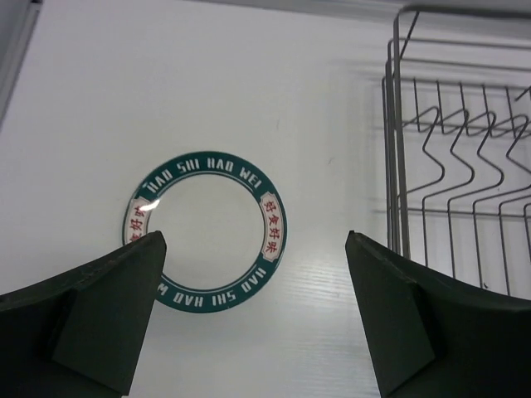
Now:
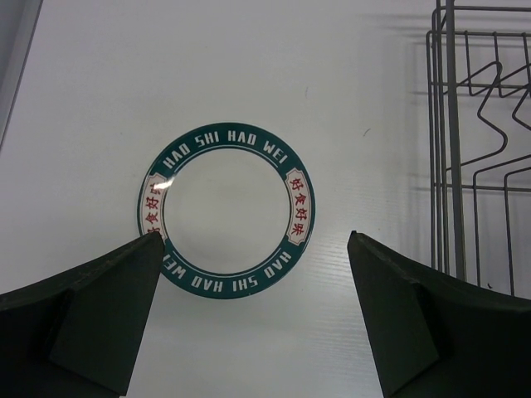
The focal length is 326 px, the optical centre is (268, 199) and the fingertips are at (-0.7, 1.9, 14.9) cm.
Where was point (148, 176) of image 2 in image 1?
[132, 199]
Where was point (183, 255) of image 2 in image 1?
[166, 273]
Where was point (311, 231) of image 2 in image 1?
[283, 249]
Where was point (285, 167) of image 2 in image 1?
[260, 191]
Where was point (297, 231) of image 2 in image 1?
[271, 249]
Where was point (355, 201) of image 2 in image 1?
[322, 221]
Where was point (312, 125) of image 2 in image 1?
[283, 154]
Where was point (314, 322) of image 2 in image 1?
[287, 332]
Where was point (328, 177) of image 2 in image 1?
[298, 200]
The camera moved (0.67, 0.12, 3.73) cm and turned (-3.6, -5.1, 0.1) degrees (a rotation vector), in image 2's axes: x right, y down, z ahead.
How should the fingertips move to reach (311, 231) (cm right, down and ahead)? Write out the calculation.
Same point in image 1: (283, 249)
Lens distortion: small
With the camera's turn undone = (283, 249) rotated by (3.6, 5.1, -0.1) degrees = (312, 228)
Disparity in y = 228 − 231 = -3 px, too small to triangulate
Depth by eye ≈ 32.5 cm
Right of the camera = (x − centre x) × depth / focal length = (311 − 268) × 32.5 / 326 = 4.3 cm
Down from the camera = (y − centre y) × depth / focal length = (231 − 199) × 32.5 / 326 = 3.2 cm
From the fingertips = (right, down, depth) − fingertips = (4.3, 3.2, 32.5) − (-0.7, 1.9, 14.9) = (5.0, 1.3, 17.6) cm
Would closing now pinch that exact spot? no
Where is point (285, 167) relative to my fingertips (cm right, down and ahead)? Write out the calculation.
Same point in image 1: (260, 191)
Lens distortion: small
With the camera's turn undone = (260, 191) rotated by (3.6, 5.1, -0.1) degrees = (289, 170)
Disparity in x = 289 − 285 = 4 px, too small to triangulate
Depth by eye ≈ 34.2 cm
Right of the camera = (x − centre x) × depth / focal length = (285 − 268) × 34.2 / 326 = 1.8 cm
Down from the camera = (y − centre y) × depth / focal length = (167 − 199) × 34.2 / 326 = -3.4 cm
From the fingertips = (right, down, depth) − fingertips = (1.8, -3.4, 34.2) − (-0.7, 1.9, 14.9) = (2.5, -5.3, 19.3) cm
Would closing now pinch that exact spot? no
